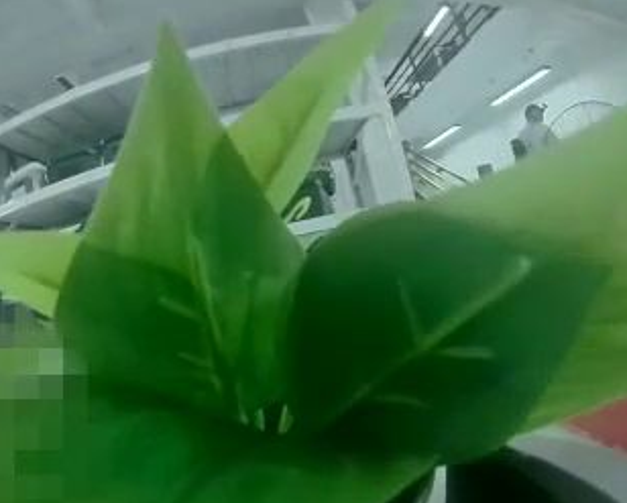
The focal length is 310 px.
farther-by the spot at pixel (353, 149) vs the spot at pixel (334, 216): 0.52m
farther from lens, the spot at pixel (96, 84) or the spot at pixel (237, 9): the spot at pixel (237, 9)
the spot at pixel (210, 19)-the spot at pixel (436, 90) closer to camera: the spot at pixel (210, 19)
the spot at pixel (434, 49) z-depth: 4.53m
